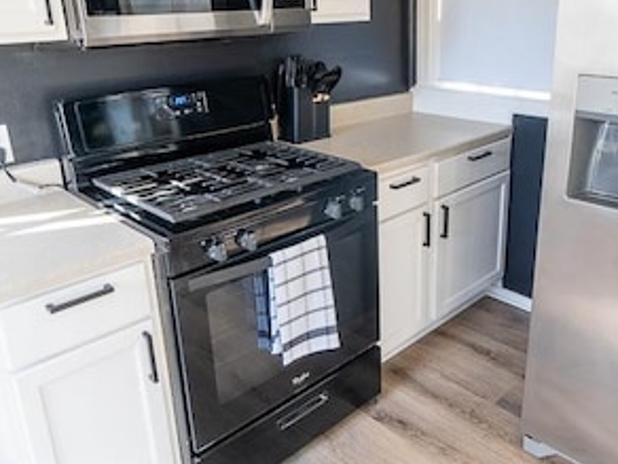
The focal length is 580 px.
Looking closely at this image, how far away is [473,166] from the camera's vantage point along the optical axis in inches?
96.9

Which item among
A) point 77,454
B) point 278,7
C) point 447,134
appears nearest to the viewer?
point 77,454

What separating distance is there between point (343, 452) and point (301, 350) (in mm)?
460

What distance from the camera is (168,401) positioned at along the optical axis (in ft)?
5.76

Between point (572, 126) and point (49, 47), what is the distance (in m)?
1.60

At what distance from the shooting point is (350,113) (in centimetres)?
277

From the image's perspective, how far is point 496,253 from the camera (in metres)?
2.80

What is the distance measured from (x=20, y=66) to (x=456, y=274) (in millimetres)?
1840

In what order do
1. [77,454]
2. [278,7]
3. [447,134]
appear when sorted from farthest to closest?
[447,134] > [278,7] > [77,454]

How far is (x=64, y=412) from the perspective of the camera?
158 centimetres

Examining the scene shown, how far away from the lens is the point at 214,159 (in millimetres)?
2145

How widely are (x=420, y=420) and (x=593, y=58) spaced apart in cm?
143

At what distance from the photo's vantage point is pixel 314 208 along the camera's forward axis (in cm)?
184

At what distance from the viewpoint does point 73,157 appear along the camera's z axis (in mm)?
1965

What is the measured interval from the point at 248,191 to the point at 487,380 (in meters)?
1.32

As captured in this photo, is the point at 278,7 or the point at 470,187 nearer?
the point at 278,7

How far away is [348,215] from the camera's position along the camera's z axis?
1.96 metres

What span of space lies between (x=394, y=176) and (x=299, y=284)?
585 millimetres

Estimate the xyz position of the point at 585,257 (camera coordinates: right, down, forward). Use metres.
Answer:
(0.80, 0.07, 1.60)

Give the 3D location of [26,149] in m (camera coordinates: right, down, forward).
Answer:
(-0.87, -0.27, 1.97)

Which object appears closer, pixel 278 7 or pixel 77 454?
pixel 77 454

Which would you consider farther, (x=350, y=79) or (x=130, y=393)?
(x=350, y=79)

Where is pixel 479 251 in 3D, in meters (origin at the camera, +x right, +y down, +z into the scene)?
(0.81, 0.09, 2.69)
